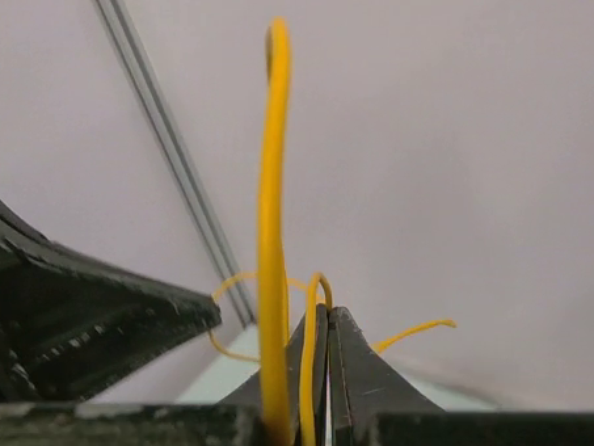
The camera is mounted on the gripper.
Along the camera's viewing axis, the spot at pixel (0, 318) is 19.6cm out.
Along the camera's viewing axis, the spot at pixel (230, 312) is 98.8cm out.
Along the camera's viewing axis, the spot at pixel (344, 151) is 64.0cm out.
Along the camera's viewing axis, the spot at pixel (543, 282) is 56.1cm out.
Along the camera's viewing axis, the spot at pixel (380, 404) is 7.8cm out.
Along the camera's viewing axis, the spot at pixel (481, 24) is 45.8cm out.
